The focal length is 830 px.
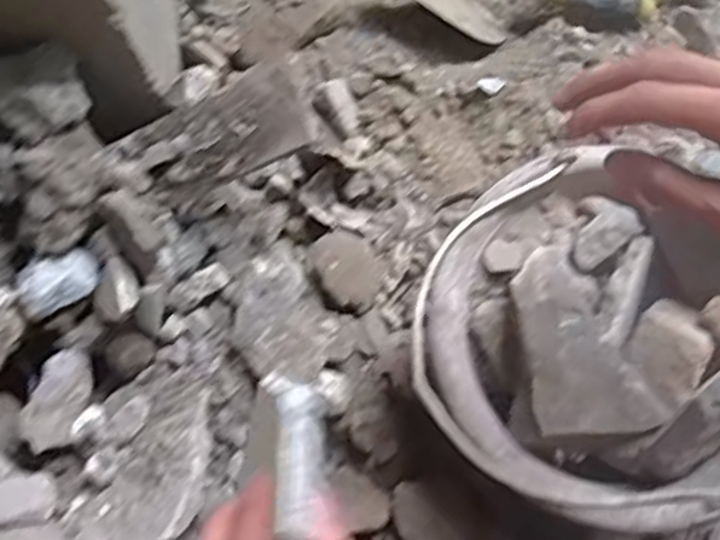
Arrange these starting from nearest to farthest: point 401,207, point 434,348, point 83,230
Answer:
point 434,348
point 83,230
point 401,207

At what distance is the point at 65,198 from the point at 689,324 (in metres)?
0.412

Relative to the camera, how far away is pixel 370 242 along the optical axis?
0.663m

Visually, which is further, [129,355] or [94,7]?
[129,355]

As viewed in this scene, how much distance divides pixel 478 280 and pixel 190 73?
0.907ft

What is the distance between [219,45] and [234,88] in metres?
0.122

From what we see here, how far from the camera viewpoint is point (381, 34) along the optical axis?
690 mm

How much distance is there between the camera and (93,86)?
0.615 meters

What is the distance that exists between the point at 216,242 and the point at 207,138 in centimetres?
7.9

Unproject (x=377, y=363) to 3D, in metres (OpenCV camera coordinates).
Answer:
(0.015, 0.072, 0.652)

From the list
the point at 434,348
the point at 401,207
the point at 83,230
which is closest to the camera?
the point at 434,348

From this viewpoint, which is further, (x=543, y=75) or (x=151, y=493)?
(x=543, y=75)

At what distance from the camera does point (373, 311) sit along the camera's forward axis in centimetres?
66.2

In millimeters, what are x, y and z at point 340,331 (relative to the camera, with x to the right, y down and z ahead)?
(-14, 45, 618)

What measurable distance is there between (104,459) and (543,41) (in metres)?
0.475

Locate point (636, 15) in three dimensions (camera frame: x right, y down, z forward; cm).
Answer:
(24.7, -22.8, 70.9)

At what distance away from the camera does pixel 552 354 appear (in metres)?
0.497

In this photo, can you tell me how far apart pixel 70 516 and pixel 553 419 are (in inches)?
12.73

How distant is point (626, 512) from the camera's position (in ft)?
1.536

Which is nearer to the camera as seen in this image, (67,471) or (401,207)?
(67,471)

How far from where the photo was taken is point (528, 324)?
0.506 meters

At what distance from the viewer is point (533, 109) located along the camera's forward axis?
669 millimetres

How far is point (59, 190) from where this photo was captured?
54.5 cm
